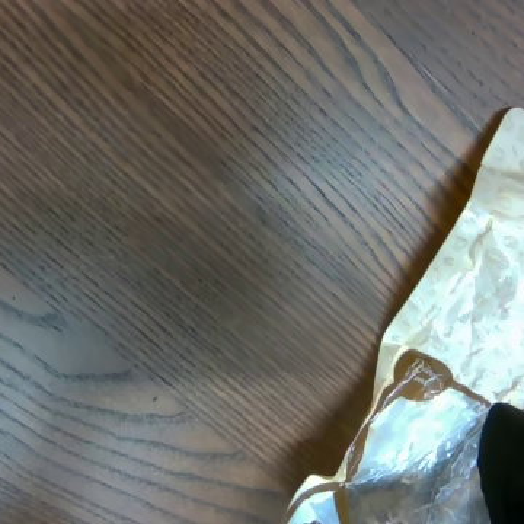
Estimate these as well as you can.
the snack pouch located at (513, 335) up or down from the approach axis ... down
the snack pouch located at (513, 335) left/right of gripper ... right
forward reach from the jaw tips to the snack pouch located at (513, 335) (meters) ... 0.075
